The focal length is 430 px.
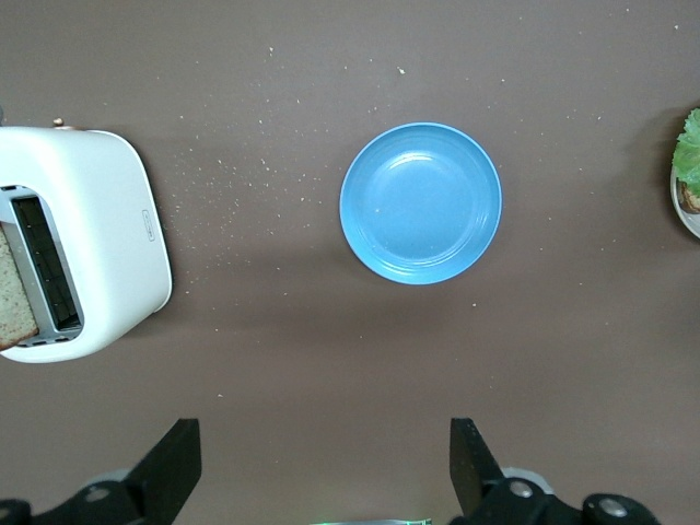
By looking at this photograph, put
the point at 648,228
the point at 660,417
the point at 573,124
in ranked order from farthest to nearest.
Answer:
the point at 660,417 → the point at 648,228 → the point at 573,124

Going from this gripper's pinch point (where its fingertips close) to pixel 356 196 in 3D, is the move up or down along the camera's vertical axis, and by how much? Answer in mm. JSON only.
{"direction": "up", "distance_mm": 150}

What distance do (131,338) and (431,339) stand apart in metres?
0.413

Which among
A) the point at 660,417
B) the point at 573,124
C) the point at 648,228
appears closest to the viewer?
the point at 573,124

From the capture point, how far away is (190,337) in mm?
580

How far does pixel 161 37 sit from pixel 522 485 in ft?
1.852

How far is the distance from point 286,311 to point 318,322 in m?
0.047

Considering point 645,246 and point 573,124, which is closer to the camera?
point 573,124

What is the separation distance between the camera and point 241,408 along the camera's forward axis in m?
0.609

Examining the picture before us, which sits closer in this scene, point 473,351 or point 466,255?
point 466,255

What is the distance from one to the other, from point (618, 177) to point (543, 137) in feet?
0.374

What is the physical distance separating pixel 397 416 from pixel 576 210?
14.72 inches

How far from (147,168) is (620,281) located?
0.636 m

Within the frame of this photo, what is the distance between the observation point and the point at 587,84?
0.507 metres

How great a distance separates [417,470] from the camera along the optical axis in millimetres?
640

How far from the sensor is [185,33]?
1.594ft

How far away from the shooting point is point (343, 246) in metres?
0.552

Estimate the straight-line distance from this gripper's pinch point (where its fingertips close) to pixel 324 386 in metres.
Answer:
0.452

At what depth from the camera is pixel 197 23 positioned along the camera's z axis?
19.04 inches

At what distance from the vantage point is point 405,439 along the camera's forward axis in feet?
2.052

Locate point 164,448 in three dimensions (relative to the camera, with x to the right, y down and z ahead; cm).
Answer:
(-5.6, 5.4, 12.5)

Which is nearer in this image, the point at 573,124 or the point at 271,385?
the point at 573,124

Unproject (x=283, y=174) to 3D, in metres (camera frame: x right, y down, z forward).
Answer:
(-0.087, -0.116, 0.528)

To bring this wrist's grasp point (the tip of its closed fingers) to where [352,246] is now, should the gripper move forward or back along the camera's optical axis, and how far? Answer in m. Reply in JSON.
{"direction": "forward", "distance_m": 0.363}

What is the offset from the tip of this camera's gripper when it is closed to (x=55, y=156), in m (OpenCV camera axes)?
(-0.252, -0.159, 0.205)

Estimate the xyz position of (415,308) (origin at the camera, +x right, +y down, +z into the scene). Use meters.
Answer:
(0.083, 0.057, 0.575)

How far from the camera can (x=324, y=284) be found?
565 mm
